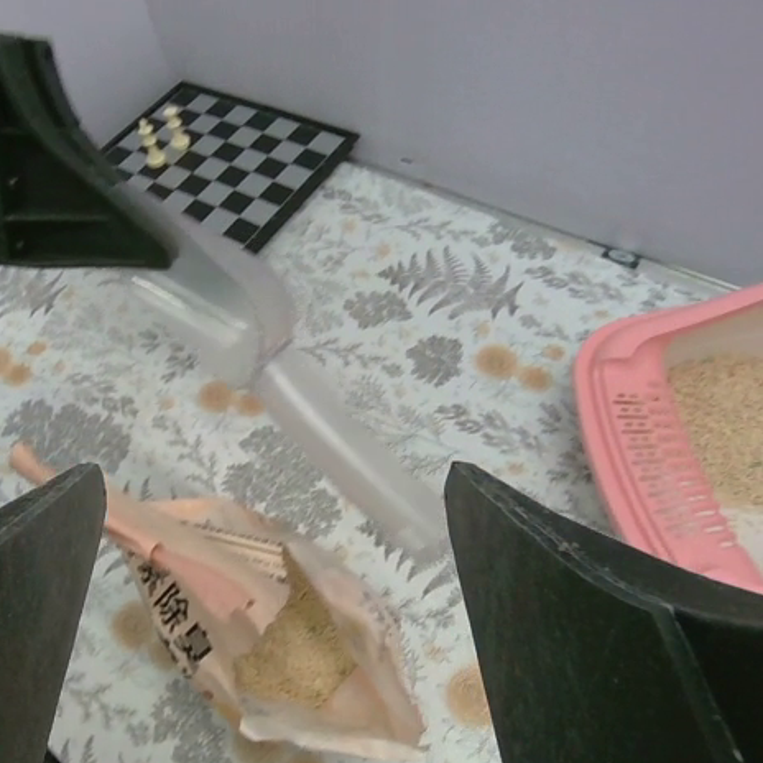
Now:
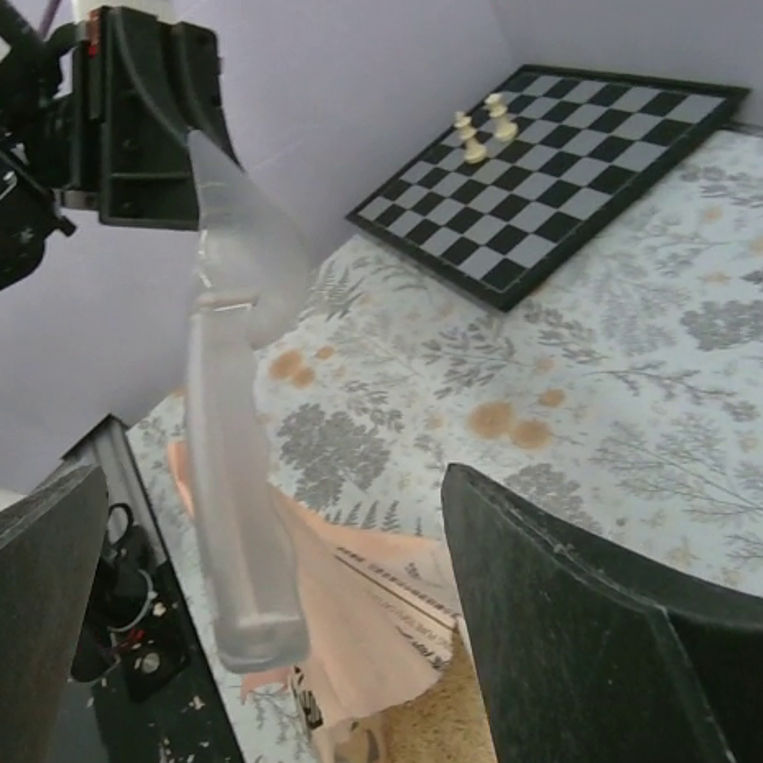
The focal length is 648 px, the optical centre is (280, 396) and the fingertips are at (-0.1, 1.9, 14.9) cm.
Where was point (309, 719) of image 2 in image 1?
[192, 654]
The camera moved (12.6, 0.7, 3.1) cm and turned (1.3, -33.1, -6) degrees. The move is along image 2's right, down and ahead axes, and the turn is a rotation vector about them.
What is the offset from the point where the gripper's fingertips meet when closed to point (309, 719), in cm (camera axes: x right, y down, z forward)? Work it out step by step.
In image 1: (192, 654)
Lens distortion: small
Corrected for the turn = (192, 654) rotated by (-1.3, 33.1, 6) degrees = (555, 703)
Shift in x = 555 − 309 = 246 px
Pixels from centre = 555 − 280 = 275 px
Depth = (focal length × move right − pixels from centre × move ahead) ÷ shift = (648 × 12.6 − 275 × 3.1) ÷ 246 = (8164.8 − 852.5) ÷ 246 = 7312.3 ÷ 246 = 29.7 cm
Right of the camera = (x − centre x) × depth ÷ focal length = (309 − 280) × 29.7 ÷ 648 = 1.3 cm
Down from the camera = (y − centre y) × depth ÷ focal length = (719 − 396) × 29.7 ÷ 648 = 14.8 cm
From the fingertips = (right, down, depth) − fingertips = (1.3, 14.8, 29.7) − (-0.1, 1.9, 14.9) = (1.4, 12.9, 14.8) cm
Between the fingers? no
